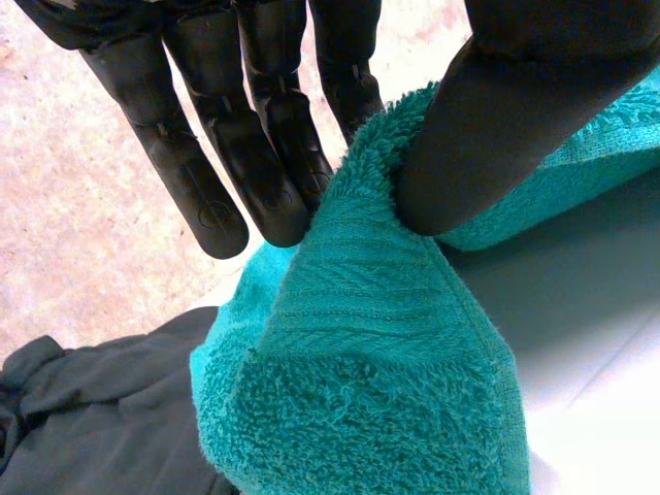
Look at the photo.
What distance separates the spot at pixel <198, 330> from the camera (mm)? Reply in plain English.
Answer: 383mm from the camera.
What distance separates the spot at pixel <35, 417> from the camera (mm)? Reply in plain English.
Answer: 315mm from the camera.
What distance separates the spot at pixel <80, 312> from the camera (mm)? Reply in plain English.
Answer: 579mm from the camera.
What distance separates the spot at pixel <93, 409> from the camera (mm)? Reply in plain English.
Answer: 305mm from the camera.
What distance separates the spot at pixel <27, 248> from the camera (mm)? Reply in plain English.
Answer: 544mm from the camera.
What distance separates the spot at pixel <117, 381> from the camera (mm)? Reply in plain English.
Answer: 309mm from the camera.
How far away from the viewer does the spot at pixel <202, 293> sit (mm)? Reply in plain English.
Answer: 639mm from the camera.
